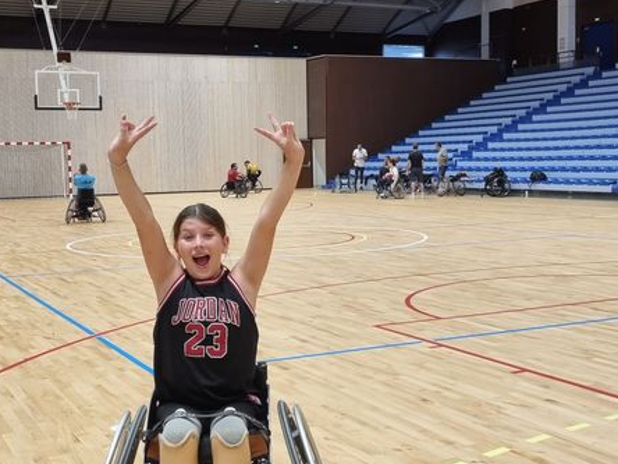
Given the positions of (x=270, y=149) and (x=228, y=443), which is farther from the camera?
(x=270, y=149)

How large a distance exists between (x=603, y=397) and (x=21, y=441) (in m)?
2.59

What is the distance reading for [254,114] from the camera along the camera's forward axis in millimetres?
26182

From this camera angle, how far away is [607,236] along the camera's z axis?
11.1m

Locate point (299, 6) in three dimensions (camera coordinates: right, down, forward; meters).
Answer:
(-0.30, -7.50, 27.89)

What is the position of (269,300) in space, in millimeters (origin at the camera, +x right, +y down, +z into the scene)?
(-321, 551, 6802)

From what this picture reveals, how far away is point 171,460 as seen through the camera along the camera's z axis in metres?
2.05

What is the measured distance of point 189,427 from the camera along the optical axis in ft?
6.83

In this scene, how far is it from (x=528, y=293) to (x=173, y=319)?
504 centimetres

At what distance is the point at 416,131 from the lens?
90.1 feet

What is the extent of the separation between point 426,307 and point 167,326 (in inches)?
166

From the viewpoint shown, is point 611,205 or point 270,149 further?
point 270,149

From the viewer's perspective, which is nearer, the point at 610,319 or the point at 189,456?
the point at 189,456

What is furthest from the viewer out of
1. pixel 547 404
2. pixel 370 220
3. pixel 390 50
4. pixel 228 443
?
pixel 390 50

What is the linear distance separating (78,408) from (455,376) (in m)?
1.88

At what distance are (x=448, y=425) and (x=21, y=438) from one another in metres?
1.80

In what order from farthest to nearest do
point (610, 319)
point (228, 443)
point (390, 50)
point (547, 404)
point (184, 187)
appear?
point (390, 50), point (184, 187), point (610, 319), point (547, 404), point (228, 443)

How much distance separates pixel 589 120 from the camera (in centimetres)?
2138

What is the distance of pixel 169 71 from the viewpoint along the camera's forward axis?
978 inches

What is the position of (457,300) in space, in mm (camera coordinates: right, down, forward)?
(1151, 530, 6590)

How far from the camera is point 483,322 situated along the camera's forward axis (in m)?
5.71

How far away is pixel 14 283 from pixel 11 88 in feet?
54.3

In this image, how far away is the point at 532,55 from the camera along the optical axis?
26873 millimetres
